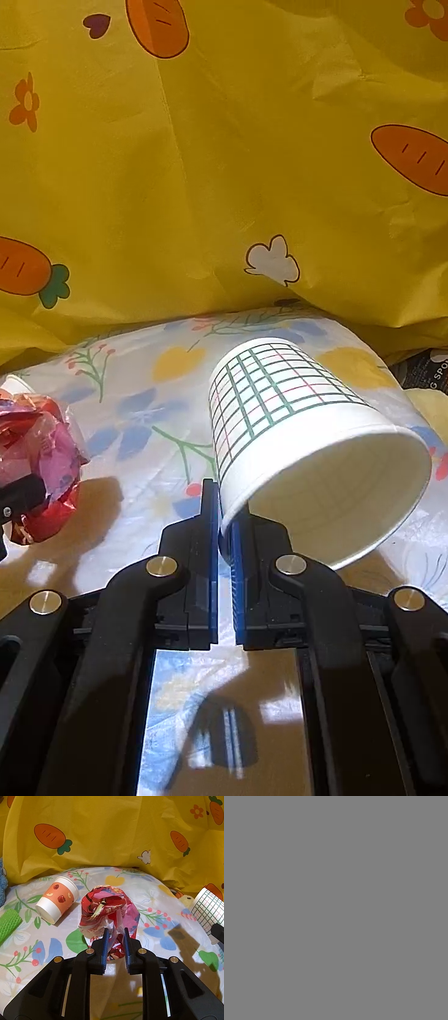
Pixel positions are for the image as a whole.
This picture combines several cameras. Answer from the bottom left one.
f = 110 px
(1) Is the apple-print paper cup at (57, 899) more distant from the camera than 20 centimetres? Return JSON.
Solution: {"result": false}
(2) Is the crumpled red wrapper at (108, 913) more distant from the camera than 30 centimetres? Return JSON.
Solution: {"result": false}
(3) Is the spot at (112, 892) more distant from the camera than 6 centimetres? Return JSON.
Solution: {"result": true}
